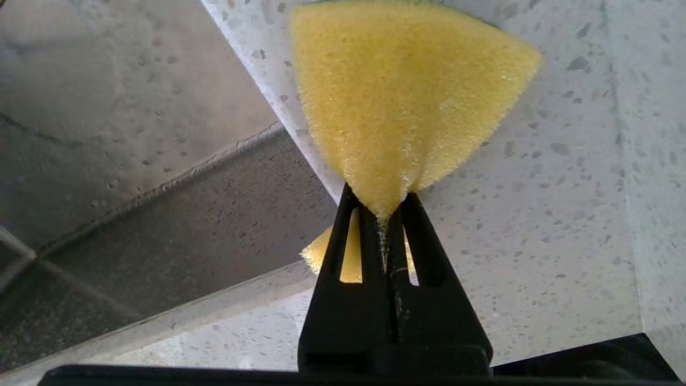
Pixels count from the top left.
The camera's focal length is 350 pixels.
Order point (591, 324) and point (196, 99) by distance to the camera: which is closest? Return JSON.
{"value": "point (591, 324)"}
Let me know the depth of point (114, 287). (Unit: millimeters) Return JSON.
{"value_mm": 265}
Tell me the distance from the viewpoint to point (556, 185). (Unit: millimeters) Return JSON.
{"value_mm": 128}
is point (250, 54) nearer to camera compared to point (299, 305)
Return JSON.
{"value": true}
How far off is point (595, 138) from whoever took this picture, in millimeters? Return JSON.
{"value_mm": 118}
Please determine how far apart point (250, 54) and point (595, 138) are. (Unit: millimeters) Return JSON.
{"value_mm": 119}
